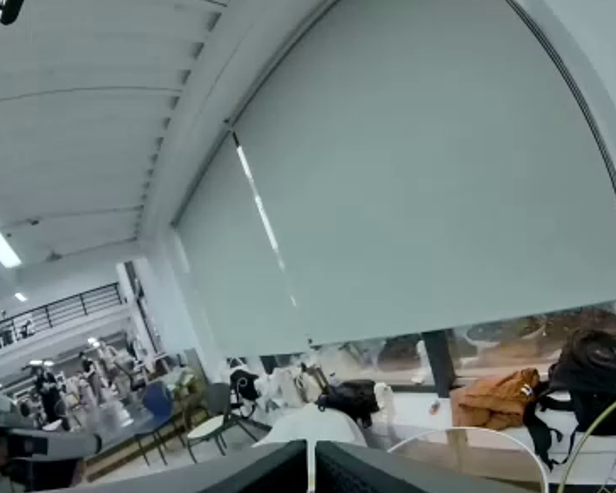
Input: Estimate the real-world distance between the surface at (337,214) and the surface at (293,132). Tell me briefly.
Output: 0.58 metres or so.
Input: How far off is the surface at (437,319) from whoever took this picture? Tell me briefly.
Output: It's roughly 1.04 metres from the lens.
Input: Find the distance between the surface at (88,226) and the camera. Tell me briefly.
Output: About 2.68 metres from the camera.
Input: Answer this for the image: the surface at (337,214) closer to the camera than the surface at (219,234)? Yes or no?
Output: yes
Input: Is the surface at (264,265) located more distant from the camera compared to the surface at (293,132)? Yes or no?
Output: yes
Input: From where this photo was taken, how far away is the surface at (259,83)? Tell me briefly.
Output: The camera is 1.69 metres from the surface at (259,83).
